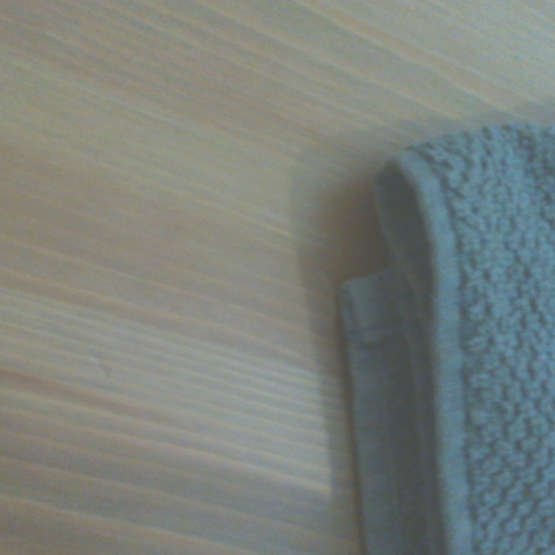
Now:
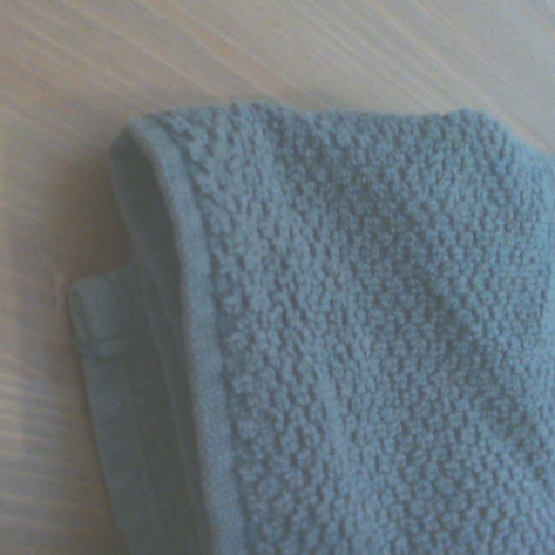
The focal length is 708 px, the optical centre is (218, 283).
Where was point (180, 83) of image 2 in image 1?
[428, 117]
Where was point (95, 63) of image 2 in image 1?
[357, 111]
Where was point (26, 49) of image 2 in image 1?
[304, 108]
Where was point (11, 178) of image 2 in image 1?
[295, 214]
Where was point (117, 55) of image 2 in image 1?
[375, 101]
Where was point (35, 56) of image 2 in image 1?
[311, 113]
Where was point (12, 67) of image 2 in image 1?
[294, 125]
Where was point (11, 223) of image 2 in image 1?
[296, 250]
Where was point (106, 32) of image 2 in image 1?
[365, 83]
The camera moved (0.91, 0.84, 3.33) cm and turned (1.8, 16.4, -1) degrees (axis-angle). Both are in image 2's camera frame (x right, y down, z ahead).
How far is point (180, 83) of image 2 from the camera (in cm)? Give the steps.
Same point in image 1: (428, 117)
Lens distortion: small
With the camera's turn undone = (428, 117) rotated by (-1.8, -16.4, 1) degrees = (221, 149)
Disparity in y = 149 − 83 = 66 px
Pixels from centre = 149 − 283 = -134 px
Depth = (focal length × move down − pixels from centre × move ahead) ÷ disparity = (708 × 0.84 − (-134) × 3.33) ÷ 66 = (594.72 − (-446.22)) ÷ 66 = 1040.94 ÷ 66 = 15.8 cm
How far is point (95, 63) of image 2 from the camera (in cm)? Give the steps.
Same point in image 1: (357, 111)
Lens distortion: small
With the camera's turn undone = (357, 111) rotated by (-1.8, -16.4, 1) degrees = (155, 138)
Disparity in y = 138 − 63 = 75 px
Pixels from centre = 138 − 283 = -145 px
Depth = (focal length × move down − pixels from centre × move ahead) ÷ disparity = (708 × 0.84 − (-145) × 3.33) ÷ 75 = (594.72 − (-482.85)) ÷ 75 = 1077.57 ÷ 75 = 14.4 cm
